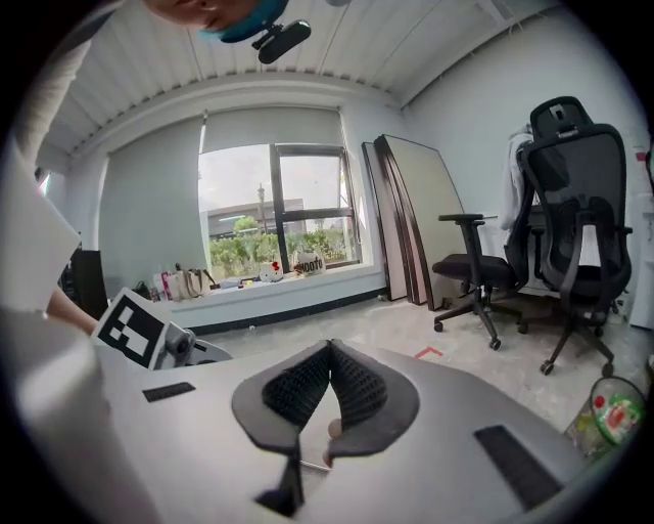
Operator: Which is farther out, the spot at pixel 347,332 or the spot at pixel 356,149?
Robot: The spot at pixel 356,149.
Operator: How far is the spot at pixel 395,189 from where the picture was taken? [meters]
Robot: 1.41 metres.
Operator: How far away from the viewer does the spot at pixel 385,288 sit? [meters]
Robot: 1.79 metres.
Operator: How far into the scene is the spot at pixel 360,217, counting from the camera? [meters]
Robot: 1.83 metres.
